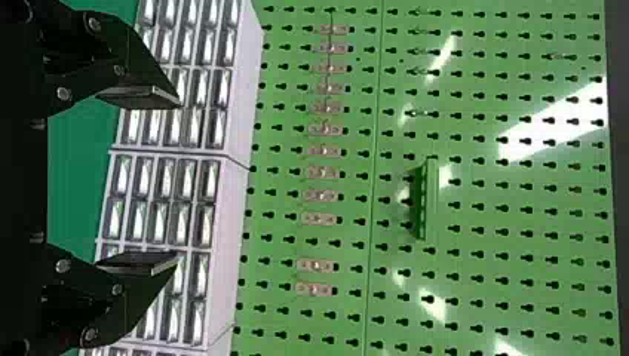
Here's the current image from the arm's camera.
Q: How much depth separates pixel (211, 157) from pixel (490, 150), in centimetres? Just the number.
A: 12.0
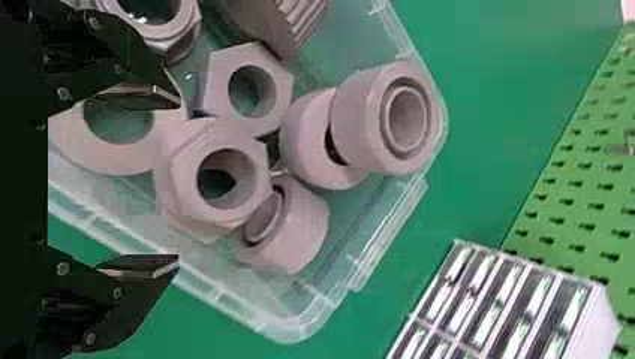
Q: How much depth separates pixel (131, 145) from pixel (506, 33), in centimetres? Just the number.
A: 34.8
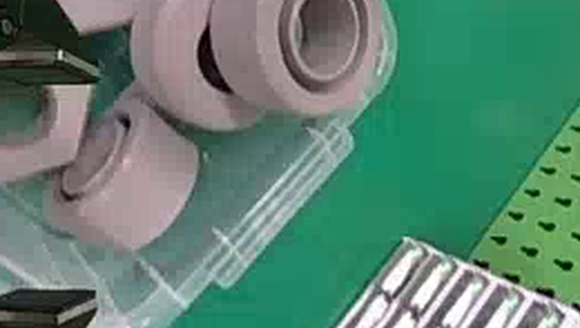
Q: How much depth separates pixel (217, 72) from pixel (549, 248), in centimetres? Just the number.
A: 35.0
